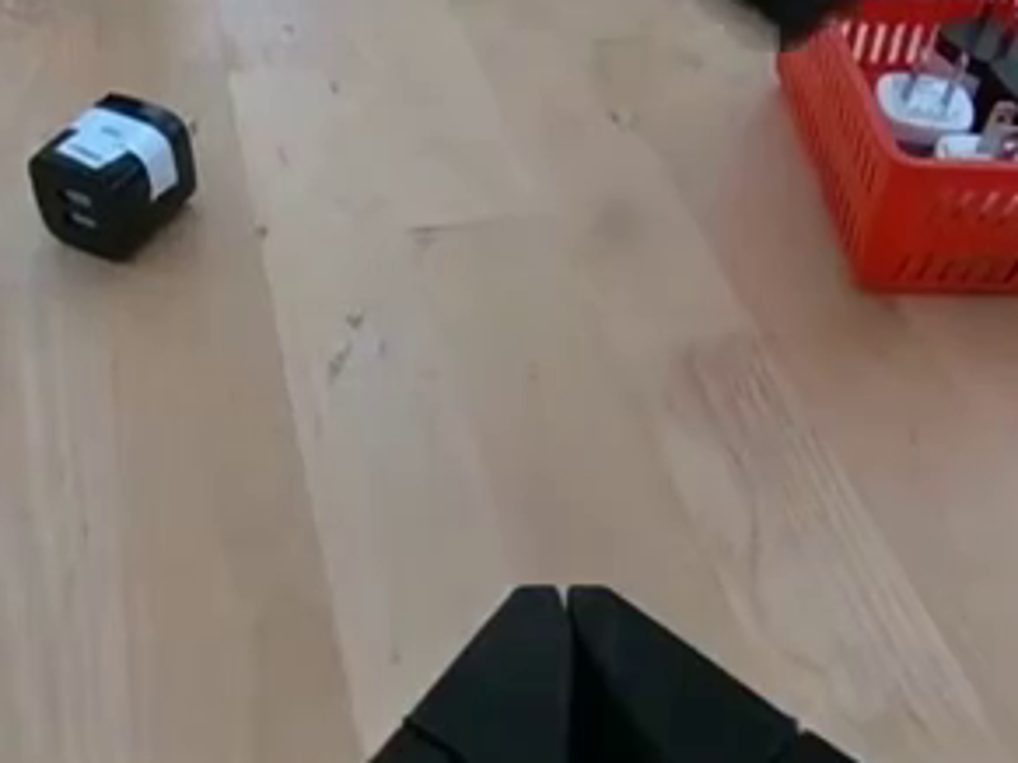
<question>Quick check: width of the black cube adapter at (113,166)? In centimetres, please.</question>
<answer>Just about 5.0cm.</answer>
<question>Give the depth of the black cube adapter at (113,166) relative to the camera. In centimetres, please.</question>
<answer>It's about 32.4cm away.</answer>
